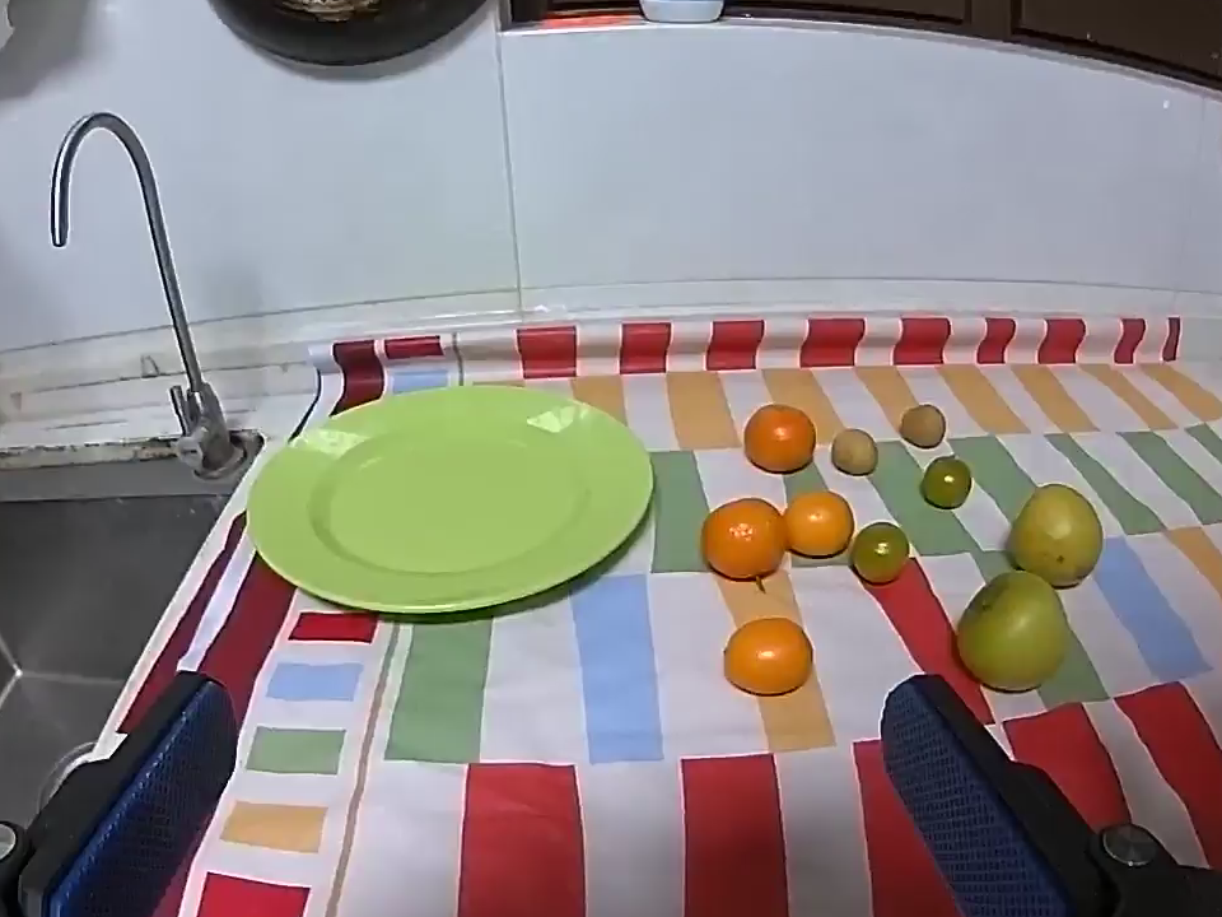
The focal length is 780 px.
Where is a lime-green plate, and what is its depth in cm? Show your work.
Location: (465, 496)
Edge pixels: (248, 523), (650, 475)
Size in pixels = √((650 − 248)² + (523 − 475)²) = 405 px
Real size ≈ 21.5 cm
Depth = focal length × real size / size in pixels = 780 × 21.5 / 405 = 41.4 cm
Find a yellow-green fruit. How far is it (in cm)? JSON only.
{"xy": [1059, 536], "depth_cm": 31.6}
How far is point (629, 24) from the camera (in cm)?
46.0
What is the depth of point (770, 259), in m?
0.541
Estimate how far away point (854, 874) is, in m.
0.225
